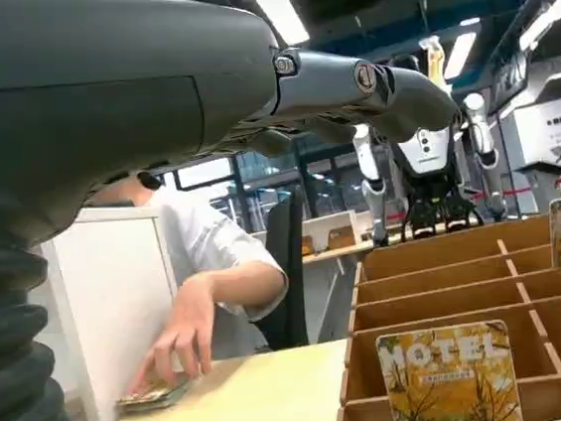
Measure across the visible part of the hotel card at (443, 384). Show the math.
Actual span: about 5.2 cm
Opposite edges: (387, 394), (515, 373)
Span in pixels = sqrt((515 - 387)^2 + (394 - 373)^2) = 130 px
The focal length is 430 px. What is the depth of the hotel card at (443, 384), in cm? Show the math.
Depth = focal length * actual span / span in pixels = 430 * 5.2 / 130 = 17.2 cm
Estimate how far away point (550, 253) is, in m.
0.250
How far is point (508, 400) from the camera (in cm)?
16.9
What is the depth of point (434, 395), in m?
0.176
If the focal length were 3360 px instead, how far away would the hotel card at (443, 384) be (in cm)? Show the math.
Depth = focal length * actual span / span in pixels = 3360 * 5.2 / 130 = 134.4 cm
